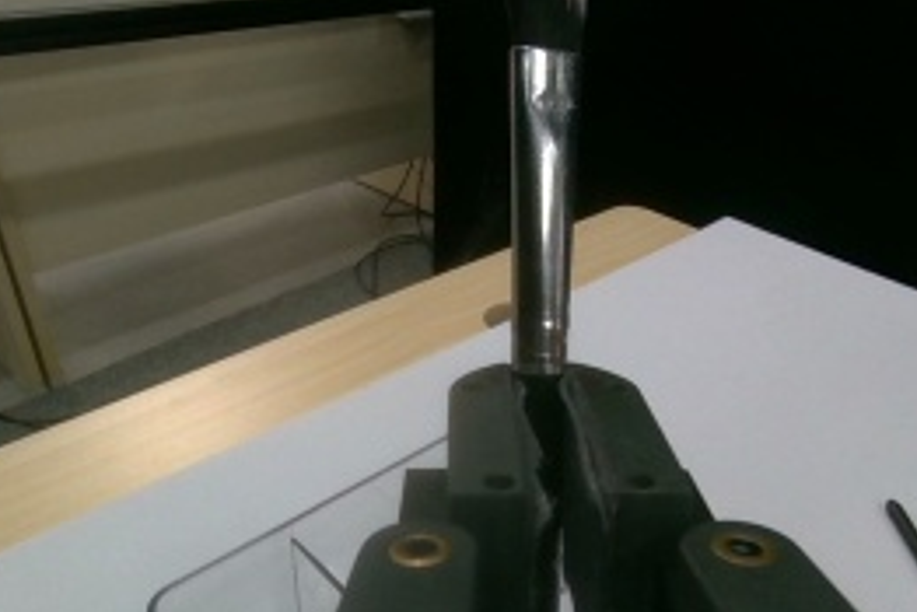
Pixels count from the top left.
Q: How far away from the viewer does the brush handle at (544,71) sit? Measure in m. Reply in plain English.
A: From the viewpoint of this photo, the brush handle at (544,71) is 0.086 meters away.
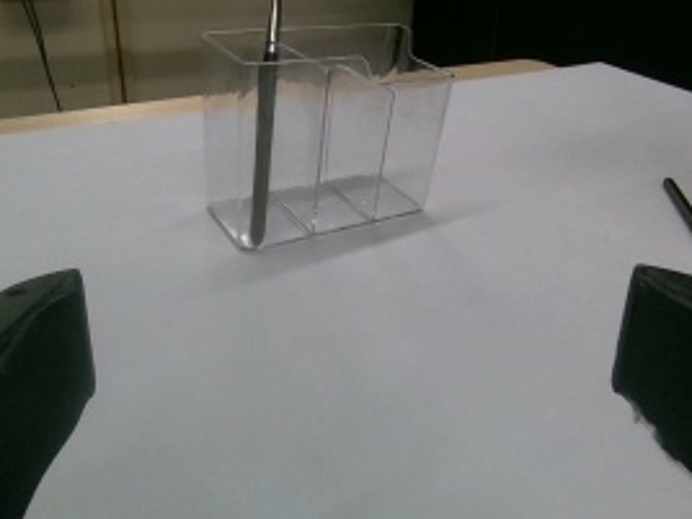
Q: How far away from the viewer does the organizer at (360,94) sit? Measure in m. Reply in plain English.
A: From the viewpoint of this photo, the organizer at (360,94) is 0.279 meters away.
